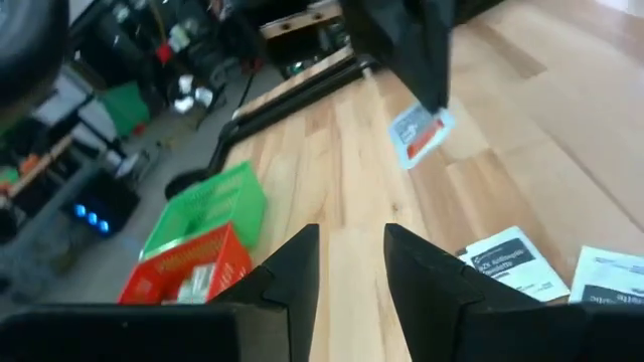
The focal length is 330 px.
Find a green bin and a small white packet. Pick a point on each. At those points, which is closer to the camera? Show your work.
Green bin: pixel (222, 200), depth: about 46.9 cm
Small white packet: pixel (504, 255), depth: about 22.9 cm
Depths: 22.9 < 46.9
Answer: small white packet
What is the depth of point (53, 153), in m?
3.23
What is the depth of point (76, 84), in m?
3.80
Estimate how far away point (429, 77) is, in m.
0.16
